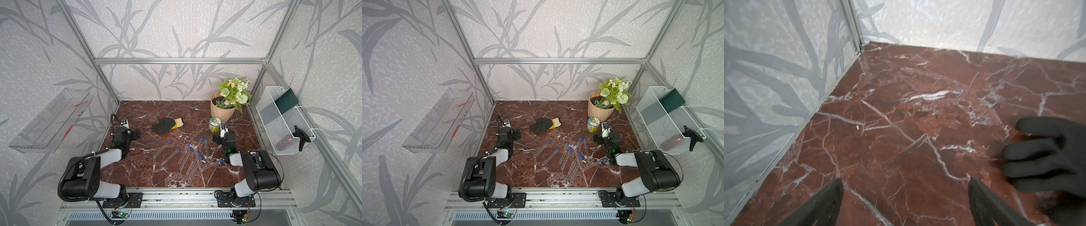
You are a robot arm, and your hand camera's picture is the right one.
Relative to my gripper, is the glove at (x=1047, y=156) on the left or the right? Measured against the claw, the glove at (x=1047, y=156) lies right.
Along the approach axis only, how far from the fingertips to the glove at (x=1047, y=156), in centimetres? The approach-axis offset between the TCP and the glove at (x=1047, y=156) is 5.8 centimetres.
